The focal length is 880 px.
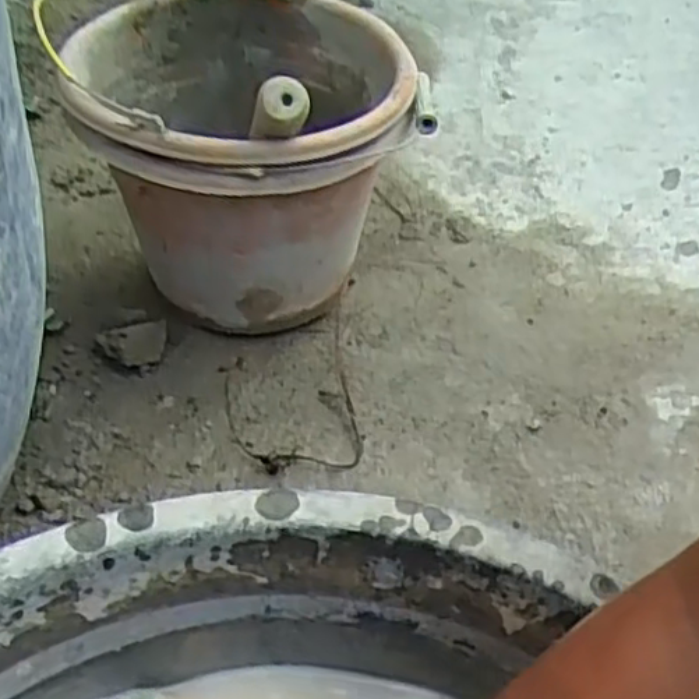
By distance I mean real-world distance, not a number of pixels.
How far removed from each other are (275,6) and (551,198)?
1.188 feet

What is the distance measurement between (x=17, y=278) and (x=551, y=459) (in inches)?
17.98

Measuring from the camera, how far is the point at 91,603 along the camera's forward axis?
42.4 cm

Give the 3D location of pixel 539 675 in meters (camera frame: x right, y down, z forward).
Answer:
(0.068, 0.118, 0.309)

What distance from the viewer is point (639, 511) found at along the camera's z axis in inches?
28.08

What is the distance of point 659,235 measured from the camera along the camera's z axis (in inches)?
37.83

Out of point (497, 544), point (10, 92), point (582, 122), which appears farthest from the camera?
point (582, 122)

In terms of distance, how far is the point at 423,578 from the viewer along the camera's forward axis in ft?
1.418

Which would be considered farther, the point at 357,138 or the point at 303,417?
the point at 303,417

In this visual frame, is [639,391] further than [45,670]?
Yes

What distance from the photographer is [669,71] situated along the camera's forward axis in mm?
1149

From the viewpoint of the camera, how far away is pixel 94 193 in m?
1.014

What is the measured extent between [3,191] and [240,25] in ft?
1.667

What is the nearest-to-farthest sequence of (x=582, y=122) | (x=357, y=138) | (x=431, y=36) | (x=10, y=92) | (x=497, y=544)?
(x=497, y=544)
(x=10, y=92)
(x=357, y=138)
(x=582, y=122)
(x=431, y=36)

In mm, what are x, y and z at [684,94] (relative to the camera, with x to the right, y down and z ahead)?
(420, -319, 1125)

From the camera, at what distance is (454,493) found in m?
0.720

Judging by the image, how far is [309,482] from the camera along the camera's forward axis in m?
0.731

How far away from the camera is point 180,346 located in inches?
32.42

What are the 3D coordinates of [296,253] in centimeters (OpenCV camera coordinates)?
(-4.6, -8.3, 77.0)

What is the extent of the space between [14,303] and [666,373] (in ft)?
1.881

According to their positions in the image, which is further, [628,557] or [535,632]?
[628,557]

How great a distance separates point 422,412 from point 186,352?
228 mm

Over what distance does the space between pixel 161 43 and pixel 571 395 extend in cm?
53.1
